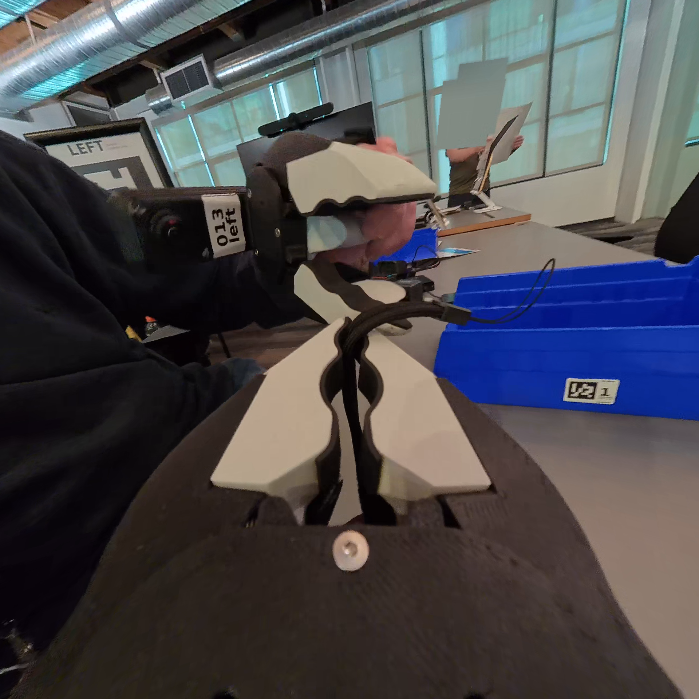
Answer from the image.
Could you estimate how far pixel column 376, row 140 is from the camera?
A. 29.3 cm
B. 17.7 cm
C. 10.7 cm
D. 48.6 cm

B

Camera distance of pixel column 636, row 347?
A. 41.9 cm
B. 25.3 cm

B

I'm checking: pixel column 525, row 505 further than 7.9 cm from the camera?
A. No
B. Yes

A

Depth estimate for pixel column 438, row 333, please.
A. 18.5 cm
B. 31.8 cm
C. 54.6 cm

C

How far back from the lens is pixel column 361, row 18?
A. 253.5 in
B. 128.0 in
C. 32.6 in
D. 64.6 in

B

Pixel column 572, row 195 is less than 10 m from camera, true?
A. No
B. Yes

B

